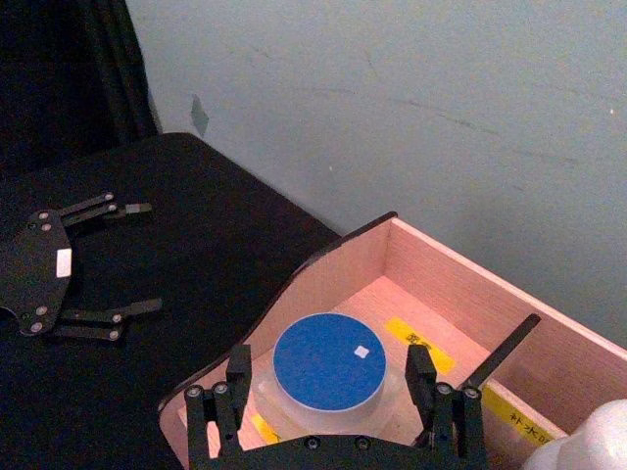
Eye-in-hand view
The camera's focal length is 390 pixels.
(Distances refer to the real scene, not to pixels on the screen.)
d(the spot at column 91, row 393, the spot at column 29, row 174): 466 millimeters
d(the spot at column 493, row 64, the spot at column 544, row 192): 96 millimeters
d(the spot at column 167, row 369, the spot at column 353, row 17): 347 millimeters
